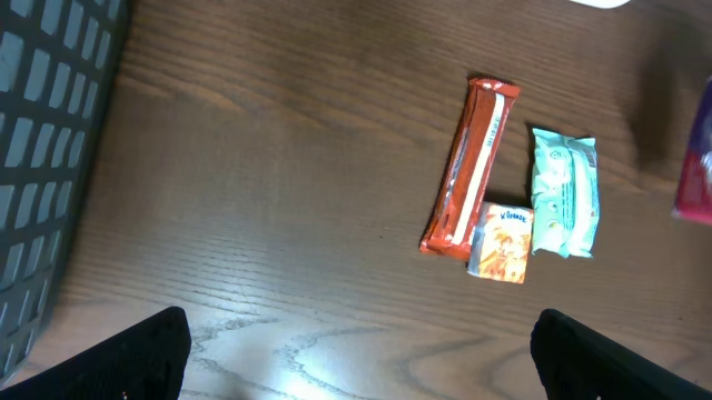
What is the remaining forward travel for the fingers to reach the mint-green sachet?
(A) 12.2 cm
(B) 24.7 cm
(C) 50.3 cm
B

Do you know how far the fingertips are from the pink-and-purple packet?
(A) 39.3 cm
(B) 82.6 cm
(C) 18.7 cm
A

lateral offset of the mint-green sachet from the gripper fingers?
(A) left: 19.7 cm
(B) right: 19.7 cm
B

